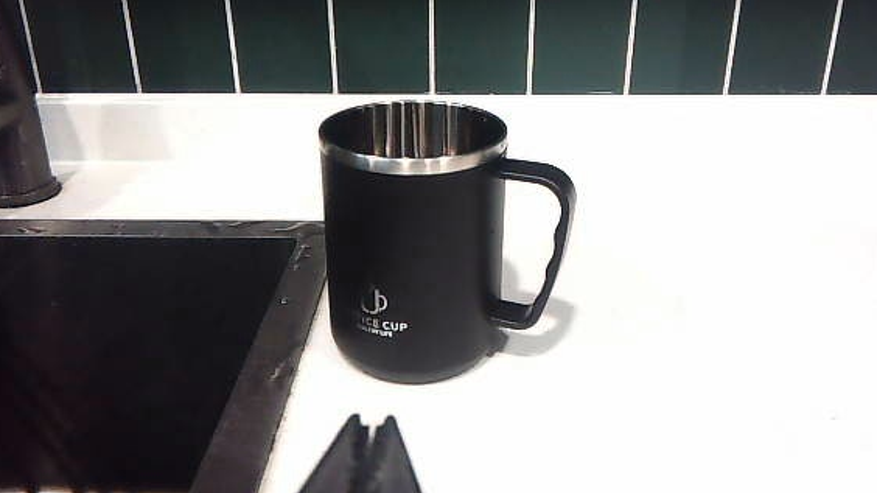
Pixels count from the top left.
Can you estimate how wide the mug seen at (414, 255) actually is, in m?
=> I'd say 0.104 m.
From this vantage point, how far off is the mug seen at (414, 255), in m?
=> Estimated at 0.289 m.
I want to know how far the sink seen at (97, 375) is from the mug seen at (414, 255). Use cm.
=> ~30.0 cm
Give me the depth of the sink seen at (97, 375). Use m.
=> Approximately 0.470 m.
